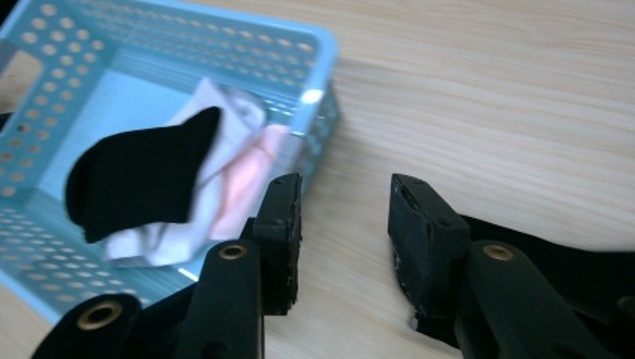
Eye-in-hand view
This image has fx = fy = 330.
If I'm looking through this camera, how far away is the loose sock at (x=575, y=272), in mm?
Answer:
185
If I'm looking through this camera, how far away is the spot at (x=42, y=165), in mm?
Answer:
321
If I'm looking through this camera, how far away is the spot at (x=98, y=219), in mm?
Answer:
258
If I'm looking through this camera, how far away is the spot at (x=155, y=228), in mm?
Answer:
250
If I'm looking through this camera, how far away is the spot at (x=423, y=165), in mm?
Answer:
232
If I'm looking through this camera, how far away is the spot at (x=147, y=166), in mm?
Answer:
258
